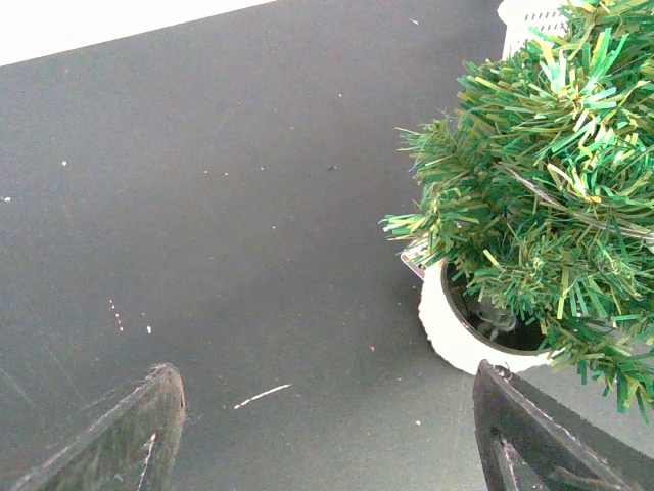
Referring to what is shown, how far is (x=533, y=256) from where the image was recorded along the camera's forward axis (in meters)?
0.159

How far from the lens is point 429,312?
0.303 m

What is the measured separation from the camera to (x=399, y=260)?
1.200 ft

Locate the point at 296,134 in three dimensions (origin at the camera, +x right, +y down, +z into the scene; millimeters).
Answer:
(-34, -126, 442)

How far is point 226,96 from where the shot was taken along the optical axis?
0.465 metres

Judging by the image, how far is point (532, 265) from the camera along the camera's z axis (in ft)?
0.524

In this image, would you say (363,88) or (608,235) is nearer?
(608,235)

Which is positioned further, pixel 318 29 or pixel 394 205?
pixel 318 29

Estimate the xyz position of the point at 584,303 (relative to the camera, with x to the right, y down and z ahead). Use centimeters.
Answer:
(12.0, 2.5, 18.6)

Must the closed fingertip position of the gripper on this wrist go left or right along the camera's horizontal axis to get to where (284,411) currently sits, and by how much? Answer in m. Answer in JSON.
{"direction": "left", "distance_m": 0.032}

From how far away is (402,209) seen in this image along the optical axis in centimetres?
39.9

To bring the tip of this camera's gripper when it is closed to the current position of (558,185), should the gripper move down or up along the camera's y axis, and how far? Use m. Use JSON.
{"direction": "up", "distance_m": 0.055}

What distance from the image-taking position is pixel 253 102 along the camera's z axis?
0.464 metres

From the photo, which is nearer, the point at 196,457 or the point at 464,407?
the point at 196,457

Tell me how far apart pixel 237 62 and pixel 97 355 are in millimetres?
379

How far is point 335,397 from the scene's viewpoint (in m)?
0.295

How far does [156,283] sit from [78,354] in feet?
0.246

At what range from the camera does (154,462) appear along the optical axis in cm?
8.3

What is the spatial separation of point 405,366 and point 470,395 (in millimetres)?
53

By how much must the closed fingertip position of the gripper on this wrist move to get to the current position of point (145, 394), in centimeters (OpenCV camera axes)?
(-3.7, -0.4, -1.6)

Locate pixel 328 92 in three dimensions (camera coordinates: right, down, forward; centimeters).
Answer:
(0.1, -18.9, 48.7)

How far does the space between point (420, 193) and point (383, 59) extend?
0.768ft

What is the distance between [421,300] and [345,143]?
19.6 cm

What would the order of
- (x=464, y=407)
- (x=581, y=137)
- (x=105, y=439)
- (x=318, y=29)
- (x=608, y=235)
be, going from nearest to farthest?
(x=105, y=439) < (x=581, y=137) < (x=608, y=235) < (x=464, y=407) < (x=318, y=29)

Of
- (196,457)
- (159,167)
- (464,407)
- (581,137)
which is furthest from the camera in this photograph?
(159,167)

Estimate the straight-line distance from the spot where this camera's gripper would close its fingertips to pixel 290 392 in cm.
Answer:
21.2

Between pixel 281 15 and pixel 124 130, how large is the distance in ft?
0.976
